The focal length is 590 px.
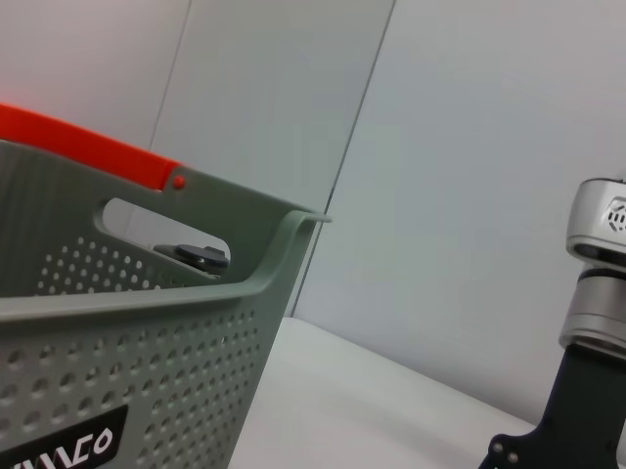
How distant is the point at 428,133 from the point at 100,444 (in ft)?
2.310

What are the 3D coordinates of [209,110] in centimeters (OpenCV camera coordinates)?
(-9.6, -12.7, 59.4)

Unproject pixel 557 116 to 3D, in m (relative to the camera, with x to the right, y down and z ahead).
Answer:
(0.320, -0.156, 0.771)

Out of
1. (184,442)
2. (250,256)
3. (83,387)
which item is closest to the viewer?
(83,387)

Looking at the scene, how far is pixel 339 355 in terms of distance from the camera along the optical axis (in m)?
0.771

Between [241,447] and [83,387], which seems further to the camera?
[241,447]

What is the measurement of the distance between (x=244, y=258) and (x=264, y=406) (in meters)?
0.217

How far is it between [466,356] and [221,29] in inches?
20.50

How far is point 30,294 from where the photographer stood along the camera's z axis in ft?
1.393

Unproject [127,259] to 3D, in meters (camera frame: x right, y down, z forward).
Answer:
(-0.122, 0.014, 0.407)

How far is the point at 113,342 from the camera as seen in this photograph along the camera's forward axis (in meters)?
0.194

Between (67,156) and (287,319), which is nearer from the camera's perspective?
(67,156)

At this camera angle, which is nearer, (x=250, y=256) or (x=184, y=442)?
(x=184, y=442)

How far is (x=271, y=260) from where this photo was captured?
0.892 ft

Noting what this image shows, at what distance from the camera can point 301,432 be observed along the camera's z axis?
0.509 m

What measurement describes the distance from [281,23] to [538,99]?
1.167 feet

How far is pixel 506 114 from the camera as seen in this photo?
2.603 ft

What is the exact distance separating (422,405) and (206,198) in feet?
1.342

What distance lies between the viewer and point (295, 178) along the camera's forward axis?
2.561 feet

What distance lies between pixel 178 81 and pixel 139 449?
391 millimetres

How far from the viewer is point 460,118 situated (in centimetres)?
81.5

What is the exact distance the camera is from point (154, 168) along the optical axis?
1.327 ft

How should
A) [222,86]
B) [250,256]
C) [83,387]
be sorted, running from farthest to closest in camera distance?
[222,86]
[250,256]
[83,387]
